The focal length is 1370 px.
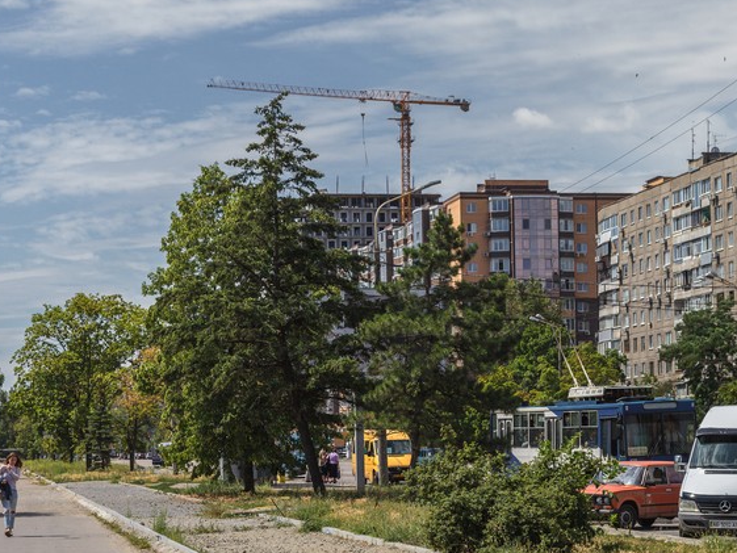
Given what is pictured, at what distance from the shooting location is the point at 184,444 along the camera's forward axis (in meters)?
49.7

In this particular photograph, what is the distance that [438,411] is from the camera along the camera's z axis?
45.6m

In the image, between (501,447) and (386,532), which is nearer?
(386,532)

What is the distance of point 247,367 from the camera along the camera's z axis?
141 ft

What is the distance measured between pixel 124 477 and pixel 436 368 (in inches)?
1335

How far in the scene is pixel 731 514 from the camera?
23.8 meters

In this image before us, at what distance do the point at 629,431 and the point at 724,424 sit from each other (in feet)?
45.0

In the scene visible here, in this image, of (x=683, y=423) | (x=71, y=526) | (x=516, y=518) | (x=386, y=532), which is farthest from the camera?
(x=683, y=423)

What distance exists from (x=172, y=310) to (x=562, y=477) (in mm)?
27089

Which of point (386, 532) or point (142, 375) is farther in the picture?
point (142, 375)

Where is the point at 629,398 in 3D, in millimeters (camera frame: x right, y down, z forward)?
(7780, 3635, 40593)

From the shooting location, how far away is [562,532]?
61.3ft

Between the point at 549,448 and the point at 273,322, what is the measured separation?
22.7 meters

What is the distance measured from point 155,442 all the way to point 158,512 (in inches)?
1572

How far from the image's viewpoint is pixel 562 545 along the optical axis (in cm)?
1867

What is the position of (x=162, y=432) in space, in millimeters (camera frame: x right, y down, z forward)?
(-10857, 8231, 72027)

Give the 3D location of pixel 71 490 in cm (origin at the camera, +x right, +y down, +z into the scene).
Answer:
(-1257, 906, 5789)

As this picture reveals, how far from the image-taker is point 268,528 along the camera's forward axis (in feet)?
97.0

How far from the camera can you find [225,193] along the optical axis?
4809cm

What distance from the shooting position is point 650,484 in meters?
29.9

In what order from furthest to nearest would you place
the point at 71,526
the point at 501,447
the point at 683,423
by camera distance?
the point at 501,447, the point at 683,423, the point at 71,526

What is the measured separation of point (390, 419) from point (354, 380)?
96.9 inches

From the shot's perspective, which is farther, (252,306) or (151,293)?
(151,293)
